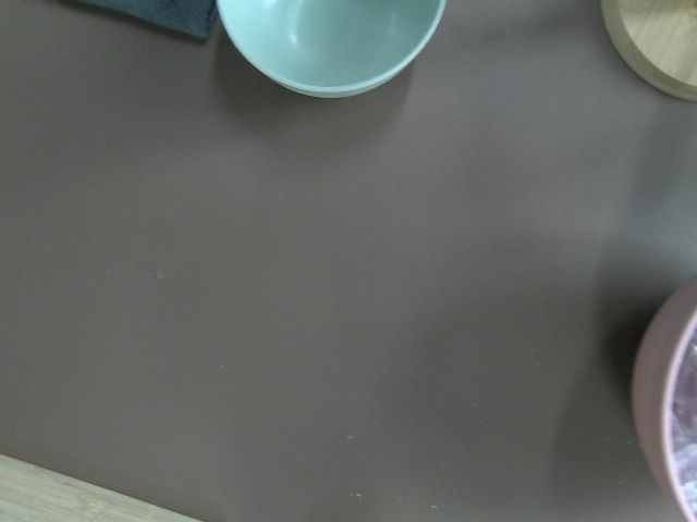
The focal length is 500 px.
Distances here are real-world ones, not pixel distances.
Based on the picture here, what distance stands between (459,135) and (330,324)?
16.5 centimetres

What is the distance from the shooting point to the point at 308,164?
36.5 cm

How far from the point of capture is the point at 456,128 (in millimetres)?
361

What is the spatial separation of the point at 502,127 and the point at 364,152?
0.100 meters

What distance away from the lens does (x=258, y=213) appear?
365 millimetres

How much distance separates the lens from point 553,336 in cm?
36.0

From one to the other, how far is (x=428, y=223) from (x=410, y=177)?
0.036m

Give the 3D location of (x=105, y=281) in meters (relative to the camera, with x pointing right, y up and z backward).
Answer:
(-0.179, -0.016, -0.368)

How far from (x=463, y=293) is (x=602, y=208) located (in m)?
0.116

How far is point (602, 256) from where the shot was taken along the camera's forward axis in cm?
35.8

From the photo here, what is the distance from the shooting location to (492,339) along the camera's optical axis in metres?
0.360

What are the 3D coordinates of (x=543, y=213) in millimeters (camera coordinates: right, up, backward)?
(139, 32, -358)

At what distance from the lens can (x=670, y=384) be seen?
29.2 centimetres

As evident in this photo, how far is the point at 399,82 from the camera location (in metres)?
0.364

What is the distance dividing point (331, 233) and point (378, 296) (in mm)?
57

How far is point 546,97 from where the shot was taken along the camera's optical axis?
0.358 metres

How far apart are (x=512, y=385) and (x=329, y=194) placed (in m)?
0.191

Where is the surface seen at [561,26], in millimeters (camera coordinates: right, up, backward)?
(152, 166, -358)
